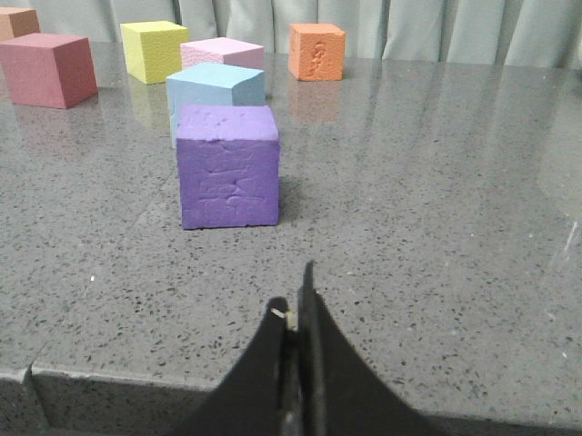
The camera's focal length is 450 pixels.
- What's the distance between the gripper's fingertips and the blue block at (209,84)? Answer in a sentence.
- The gap is 261 millimeters.
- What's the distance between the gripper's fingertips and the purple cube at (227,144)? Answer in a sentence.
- The gap is 153 millimeters.
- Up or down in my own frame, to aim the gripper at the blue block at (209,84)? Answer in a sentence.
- Go up.
